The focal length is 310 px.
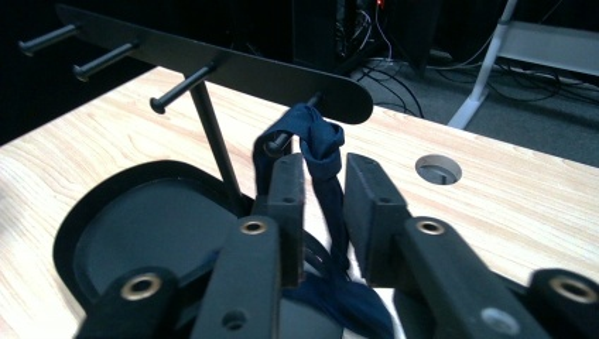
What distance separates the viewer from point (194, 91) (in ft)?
0.674

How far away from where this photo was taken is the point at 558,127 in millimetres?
1310

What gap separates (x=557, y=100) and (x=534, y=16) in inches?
16.17

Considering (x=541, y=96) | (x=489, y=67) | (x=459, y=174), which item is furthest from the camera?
(x=541, y=96)

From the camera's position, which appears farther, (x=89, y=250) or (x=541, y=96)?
(x=541, y=96)

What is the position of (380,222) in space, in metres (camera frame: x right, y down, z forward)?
(0.020, 0.013, 0.077)

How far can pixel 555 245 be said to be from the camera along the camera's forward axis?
0.884 ft

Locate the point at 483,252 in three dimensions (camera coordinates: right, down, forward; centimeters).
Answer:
(16.4, 7.4, 27.1)

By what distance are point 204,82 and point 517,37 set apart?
58.03 inches

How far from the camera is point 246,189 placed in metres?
0.350

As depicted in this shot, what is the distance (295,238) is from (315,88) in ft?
0.275

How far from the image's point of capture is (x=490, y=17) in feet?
4.833

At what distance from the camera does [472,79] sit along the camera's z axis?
1635mm

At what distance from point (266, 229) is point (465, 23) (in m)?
1.920

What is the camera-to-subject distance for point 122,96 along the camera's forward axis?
1.750 feet

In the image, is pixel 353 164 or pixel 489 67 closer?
pixel 353 164

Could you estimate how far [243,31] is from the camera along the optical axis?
4.776ft

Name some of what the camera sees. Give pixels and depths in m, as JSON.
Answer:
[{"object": "dark blue fabric strap", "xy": [321, 151], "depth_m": 0.105}, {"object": "thin upright post", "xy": [215, 149], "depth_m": 0.241}, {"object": "peg", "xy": [283, 143], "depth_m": 0.105}]
